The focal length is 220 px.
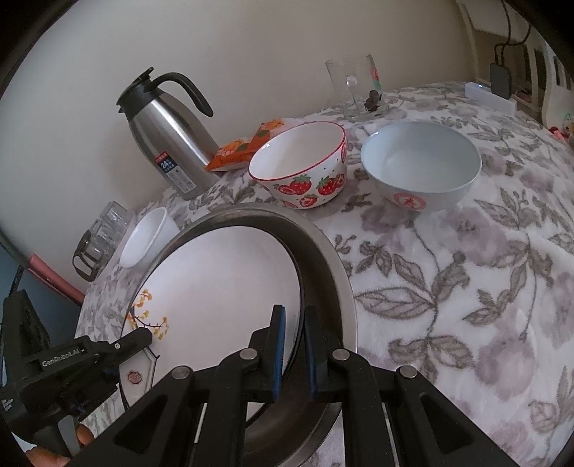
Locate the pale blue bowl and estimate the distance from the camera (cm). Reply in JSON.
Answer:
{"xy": [422, 167], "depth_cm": 18.3}

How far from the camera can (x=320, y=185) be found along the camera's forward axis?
206 mm

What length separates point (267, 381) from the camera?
0.218 feet

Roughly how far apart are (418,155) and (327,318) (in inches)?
7.57

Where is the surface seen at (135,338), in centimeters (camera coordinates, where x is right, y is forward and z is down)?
(-13.8, 14.8, 7.5)

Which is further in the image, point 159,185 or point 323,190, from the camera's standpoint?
point 159,185

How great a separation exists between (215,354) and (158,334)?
7.4 cm

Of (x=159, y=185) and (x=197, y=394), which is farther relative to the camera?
(x=159, y=185)

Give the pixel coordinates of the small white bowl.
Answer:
[149,237]

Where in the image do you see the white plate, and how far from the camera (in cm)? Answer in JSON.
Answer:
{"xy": [222, 287], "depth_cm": 18.0}

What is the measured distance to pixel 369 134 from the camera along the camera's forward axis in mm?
279

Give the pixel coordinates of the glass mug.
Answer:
(359, 90)

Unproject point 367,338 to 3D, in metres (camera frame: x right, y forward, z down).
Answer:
(0.056, 0.146, 0.062)

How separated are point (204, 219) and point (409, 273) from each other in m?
0.19

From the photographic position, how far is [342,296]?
0.365 feet

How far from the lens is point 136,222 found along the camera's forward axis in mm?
528

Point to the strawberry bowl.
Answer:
(301,169)

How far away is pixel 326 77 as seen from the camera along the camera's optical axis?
371 millimetres

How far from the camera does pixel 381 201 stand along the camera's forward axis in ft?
0.68

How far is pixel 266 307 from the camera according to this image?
0.499 ft

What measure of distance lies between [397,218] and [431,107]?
280mm

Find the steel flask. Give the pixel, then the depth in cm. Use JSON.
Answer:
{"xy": [169, 137], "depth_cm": 30.5}
